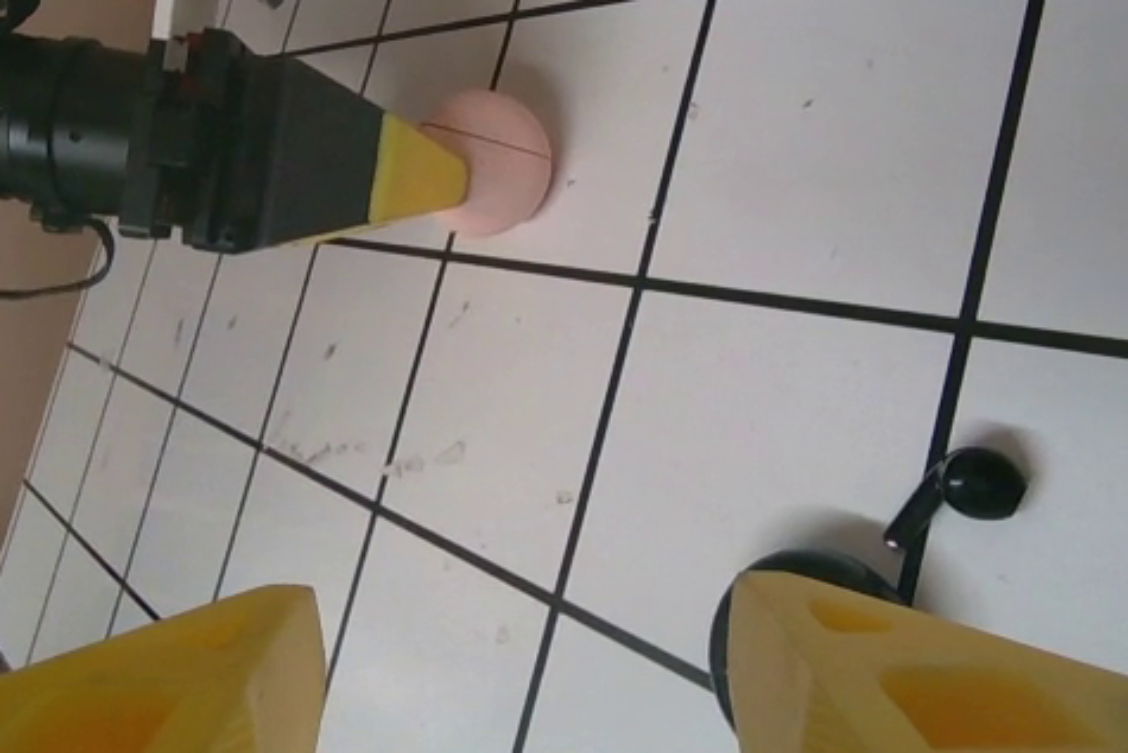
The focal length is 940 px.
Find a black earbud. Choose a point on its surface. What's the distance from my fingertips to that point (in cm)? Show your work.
Where the fingertips would meet: at (521, 629), depth ~ 9.3 cm
Black earbud: at (979, 481), depth ~ 19.7 cm
Ahead = object depth - fingertip depth = 19.7 - 9.3 = 10.4 cm
Right of the fingertips ~ 9.9 cm
Down from the fingertips ~ 0.7 cm
Distance = sqrt(ahead**2 + right**2 + down**2) = sqrt(10.4**2 + 9.9**2 + 0.7**2) = 14.4 cm
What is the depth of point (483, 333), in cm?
33.8
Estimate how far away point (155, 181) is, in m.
0.272
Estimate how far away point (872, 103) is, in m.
0.247
